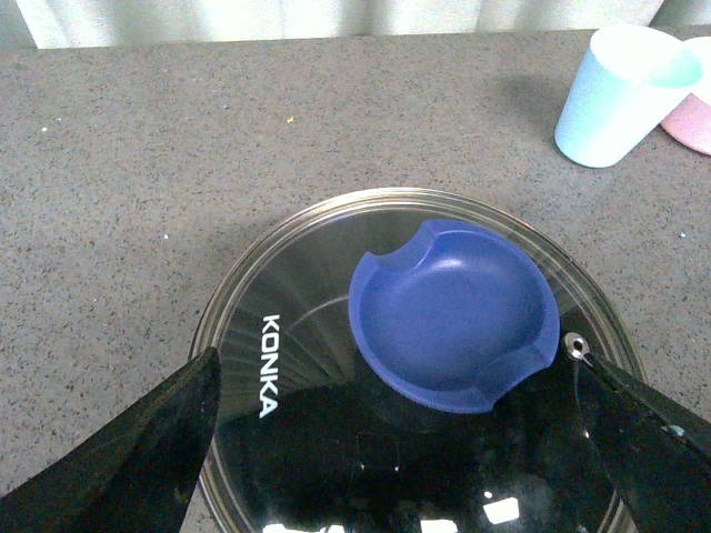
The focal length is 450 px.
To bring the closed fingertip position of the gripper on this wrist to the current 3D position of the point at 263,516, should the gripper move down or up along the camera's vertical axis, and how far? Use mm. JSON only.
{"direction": "down", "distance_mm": 54}

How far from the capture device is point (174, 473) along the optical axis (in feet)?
0.26

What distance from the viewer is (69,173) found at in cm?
31.6

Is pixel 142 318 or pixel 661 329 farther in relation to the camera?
pixel 661 329

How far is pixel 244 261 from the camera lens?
182mm

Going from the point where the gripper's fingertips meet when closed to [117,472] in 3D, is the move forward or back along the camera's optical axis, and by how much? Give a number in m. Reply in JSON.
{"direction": "back", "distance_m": 0.037}

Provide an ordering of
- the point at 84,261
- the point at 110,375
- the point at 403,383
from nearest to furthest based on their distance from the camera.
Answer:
the point at 403,383
the point at 110,375
the point at 84,261

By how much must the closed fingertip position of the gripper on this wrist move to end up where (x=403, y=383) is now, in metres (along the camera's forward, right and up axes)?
(0.009, 0.003, -0.006)

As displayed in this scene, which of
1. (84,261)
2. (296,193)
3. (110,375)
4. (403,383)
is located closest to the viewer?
(403,383)

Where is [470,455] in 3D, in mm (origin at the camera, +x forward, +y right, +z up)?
(147, 39, -61)

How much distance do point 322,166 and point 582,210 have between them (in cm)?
19.9

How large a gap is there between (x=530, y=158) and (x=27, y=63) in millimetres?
438

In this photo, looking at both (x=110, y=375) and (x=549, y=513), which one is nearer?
(x=549, y=513)

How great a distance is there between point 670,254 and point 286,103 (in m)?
0.32

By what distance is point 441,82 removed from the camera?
1.333 feet

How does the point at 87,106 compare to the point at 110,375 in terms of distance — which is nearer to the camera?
the point at 110,375

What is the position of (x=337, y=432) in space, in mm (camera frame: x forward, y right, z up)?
(150, -6, -54)

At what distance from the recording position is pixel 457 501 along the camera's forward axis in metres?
0.14

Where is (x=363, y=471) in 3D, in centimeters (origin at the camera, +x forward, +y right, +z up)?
(14.4, 0.3, -6.5)

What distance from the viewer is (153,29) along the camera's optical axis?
40.5 cm

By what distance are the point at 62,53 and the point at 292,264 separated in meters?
0.37

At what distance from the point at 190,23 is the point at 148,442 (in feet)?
1.44

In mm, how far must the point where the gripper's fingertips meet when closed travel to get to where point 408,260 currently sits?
44

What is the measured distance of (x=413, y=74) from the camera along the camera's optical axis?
410mm

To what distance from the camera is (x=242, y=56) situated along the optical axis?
1.343 feet

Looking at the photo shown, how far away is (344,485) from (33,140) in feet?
1.15

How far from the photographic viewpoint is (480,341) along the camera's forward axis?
0.412ft
